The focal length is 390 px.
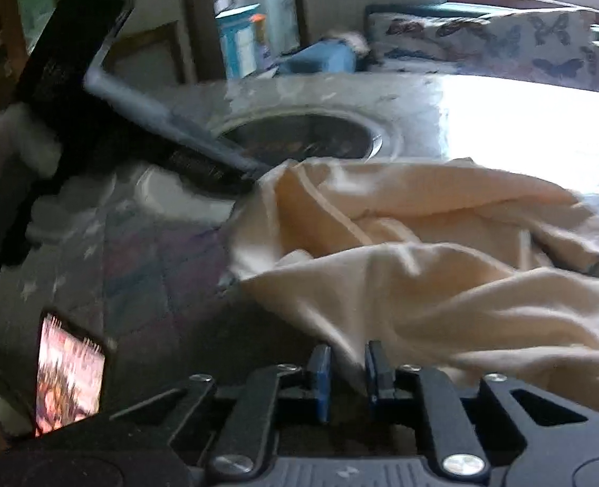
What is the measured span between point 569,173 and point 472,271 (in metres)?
0.260

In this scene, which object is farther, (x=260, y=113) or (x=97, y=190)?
(x=260, y=113)

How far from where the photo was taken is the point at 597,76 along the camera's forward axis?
1345mm

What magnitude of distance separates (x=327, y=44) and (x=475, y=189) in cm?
160.7

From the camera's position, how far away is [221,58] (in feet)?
8.608

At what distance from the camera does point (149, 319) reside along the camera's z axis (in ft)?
0.860

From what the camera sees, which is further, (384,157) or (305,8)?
(305,8)

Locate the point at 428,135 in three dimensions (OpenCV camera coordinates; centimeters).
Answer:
(14.8, -12.7, 42.7)

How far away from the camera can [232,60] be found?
3.201 meters

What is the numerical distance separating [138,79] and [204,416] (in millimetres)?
3126

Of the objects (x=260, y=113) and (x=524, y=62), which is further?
(x=524, y=62)

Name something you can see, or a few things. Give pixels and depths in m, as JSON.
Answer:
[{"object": "lit phone", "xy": [68, 375], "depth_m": 0.215}]

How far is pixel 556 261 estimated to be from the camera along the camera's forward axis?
241 mm

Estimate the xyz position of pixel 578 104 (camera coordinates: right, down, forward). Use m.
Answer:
(0.442, -0.233, 0.488)

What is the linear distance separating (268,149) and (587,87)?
5.828ft

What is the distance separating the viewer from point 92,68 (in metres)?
0.172

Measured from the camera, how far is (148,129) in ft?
0.597

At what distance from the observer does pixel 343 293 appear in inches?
6.44
